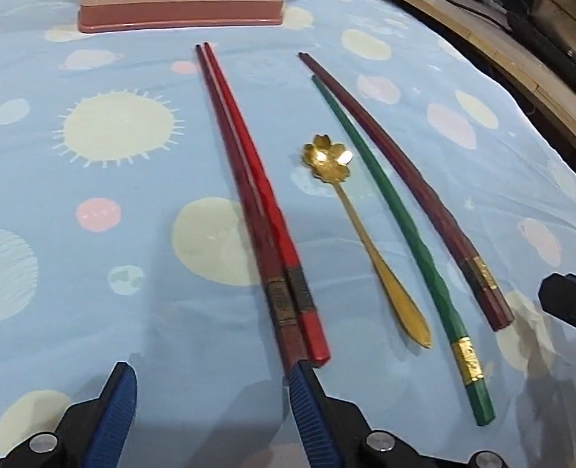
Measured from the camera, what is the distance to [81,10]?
0.784 feet

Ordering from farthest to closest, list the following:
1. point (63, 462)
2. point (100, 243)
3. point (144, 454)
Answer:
point (100, 243) → point (144, 454) → point (63, 462)

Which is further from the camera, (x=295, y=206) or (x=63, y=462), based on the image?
(x=295, y=206)

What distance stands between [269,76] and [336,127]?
0.06 m

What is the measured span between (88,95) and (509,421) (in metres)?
0.28

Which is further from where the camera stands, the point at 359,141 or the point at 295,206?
the point at 359,141

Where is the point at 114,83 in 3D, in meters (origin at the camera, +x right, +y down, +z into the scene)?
(-0.103, -0.097, 0.208)

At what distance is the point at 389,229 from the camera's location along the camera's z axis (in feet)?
0.62

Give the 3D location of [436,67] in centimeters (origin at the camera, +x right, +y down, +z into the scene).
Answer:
(16.6, -17.7, 36.1)

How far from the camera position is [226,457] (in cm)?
10.7

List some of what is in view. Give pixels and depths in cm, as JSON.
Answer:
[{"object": "green chopstick", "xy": [423, 254], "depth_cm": 18.1}, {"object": "gold flower spoon", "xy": [366, 238], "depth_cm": 18.1}]

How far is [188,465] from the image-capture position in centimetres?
10.2

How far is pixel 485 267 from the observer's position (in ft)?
0.62

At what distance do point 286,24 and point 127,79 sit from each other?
7.03 inches

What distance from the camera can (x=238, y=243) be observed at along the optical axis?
6.27 inches

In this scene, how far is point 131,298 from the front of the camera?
13.1 cm

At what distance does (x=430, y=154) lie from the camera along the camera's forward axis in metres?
0.24

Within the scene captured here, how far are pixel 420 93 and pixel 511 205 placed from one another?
0.12 m
